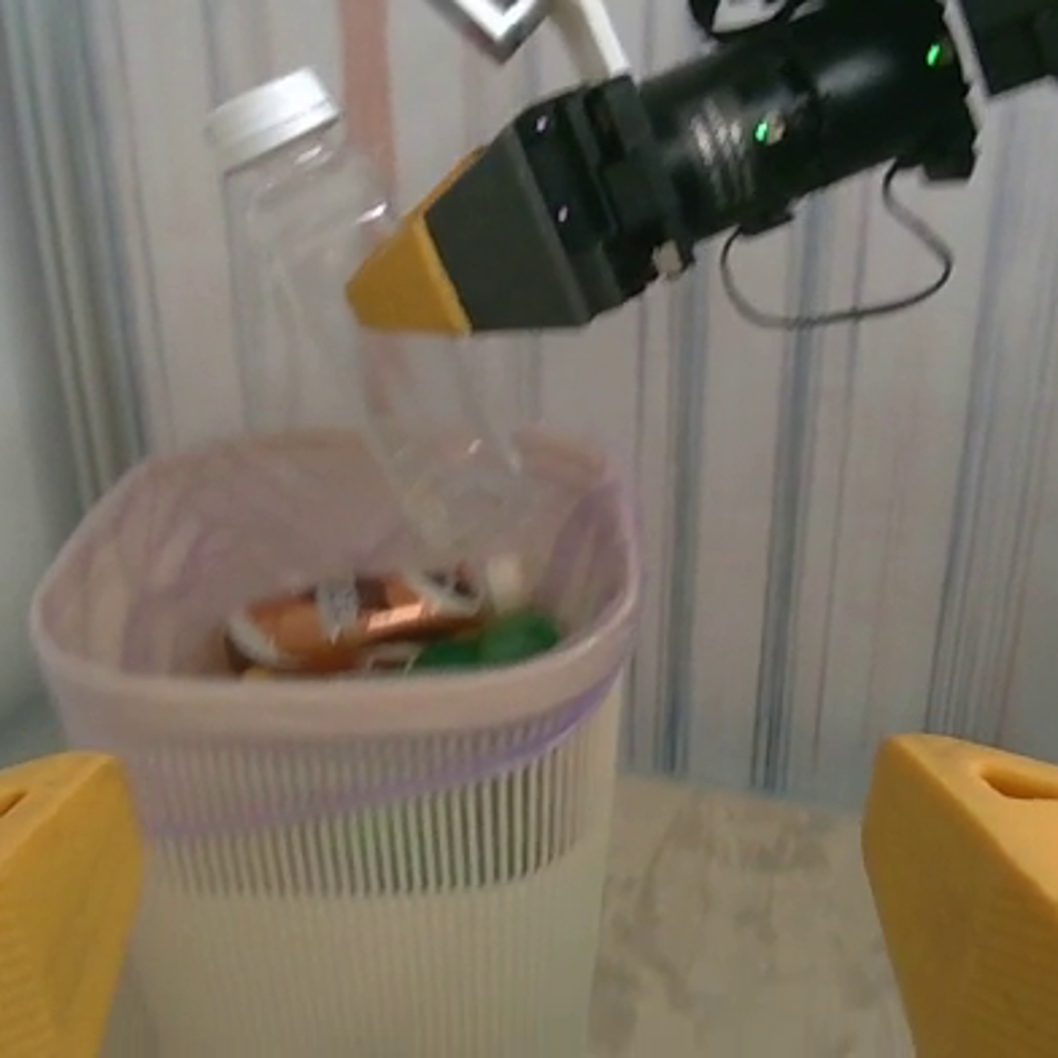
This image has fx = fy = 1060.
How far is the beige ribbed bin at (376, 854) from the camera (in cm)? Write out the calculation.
Physical size ≈ 20.2 cm
Edge pixels: (82, 746), (614, 746)
Size in pixels = 614 - 82 = 532 px
Depth = focal length × physical size / size in pixels = 1060 × 20.2 / 532 = 40.2 cm
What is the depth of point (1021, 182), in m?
0.615
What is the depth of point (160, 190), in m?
0.798
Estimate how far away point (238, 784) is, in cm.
37.6
